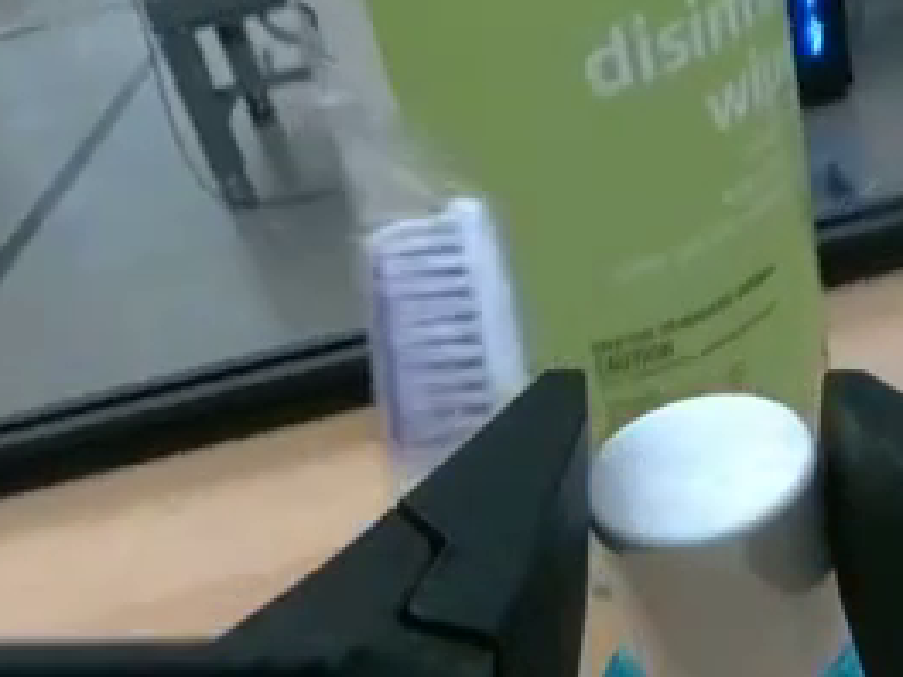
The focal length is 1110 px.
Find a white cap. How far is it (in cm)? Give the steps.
Pixel: (709, 528)
Endpoints: (618, 569), (821, 537)
Size in pixels = √((821 − 618)² + (569 − 537)²) = 206 px
Actual size ≈ 1.8 cm
Distance = focal length × actual size / size in pixels = 1110 × 1.8 / 206 = 9.7 cm
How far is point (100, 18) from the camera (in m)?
4.52
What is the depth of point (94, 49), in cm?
423.4
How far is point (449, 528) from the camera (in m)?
0.07
